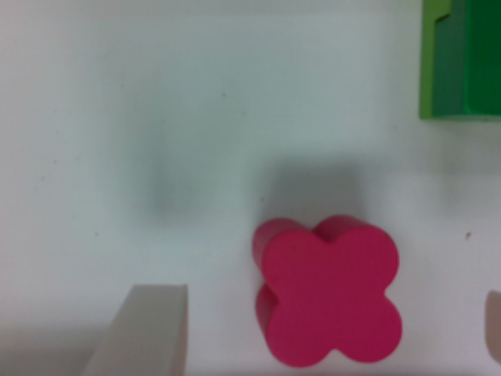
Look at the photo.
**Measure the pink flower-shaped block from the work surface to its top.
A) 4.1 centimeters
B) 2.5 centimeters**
B

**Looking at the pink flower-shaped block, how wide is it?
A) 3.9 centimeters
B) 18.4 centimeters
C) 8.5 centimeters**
A

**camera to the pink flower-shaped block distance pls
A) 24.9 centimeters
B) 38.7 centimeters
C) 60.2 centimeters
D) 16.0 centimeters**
D

